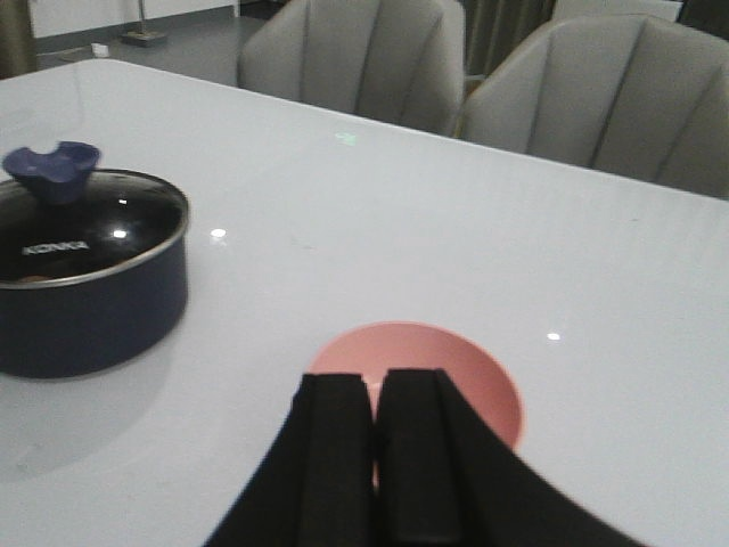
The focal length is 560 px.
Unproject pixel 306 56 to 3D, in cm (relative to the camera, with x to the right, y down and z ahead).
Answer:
(-11.5, -43.2, 119.3)

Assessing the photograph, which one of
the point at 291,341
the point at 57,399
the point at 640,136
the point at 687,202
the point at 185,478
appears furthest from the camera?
the point at 640,136

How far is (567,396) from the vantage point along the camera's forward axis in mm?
427

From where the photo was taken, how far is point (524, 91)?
1.036 meters

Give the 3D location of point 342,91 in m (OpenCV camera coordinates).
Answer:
(-0.041, -0.364, 1.214)

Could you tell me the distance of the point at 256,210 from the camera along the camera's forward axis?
631mm

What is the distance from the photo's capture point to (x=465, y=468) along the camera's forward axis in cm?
7.8

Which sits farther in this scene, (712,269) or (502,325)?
(712,269)

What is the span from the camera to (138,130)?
79.9cm

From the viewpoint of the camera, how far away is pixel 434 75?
3.483 ft

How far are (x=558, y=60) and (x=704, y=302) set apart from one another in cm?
62.9

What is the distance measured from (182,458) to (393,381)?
287 mm

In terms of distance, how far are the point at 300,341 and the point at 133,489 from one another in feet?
0.534

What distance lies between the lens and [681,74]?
95.6cm

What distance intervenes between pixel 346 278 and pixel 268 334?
0.351 ft

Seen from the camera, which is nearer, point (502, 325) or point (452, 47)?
point (502, 325)

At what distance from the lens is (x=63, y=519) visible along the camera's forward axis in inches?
12.23

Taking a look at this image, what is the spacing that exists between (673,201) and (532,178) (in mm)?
182

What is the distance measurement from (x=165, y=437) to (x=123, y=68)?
866 millimetres

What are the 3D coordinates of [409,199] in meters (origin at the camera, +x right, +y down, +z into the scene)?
(0.059, -0.074, 0.684)

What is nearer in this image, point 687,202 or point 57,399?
point 57,399

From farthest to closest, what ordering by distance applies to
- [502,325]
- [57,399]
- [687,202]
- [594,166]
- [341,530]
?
[594,166]
[687,202]
[502,325]
[57,399]
[341,530]

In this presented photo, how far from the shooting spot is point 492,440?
0.281ft
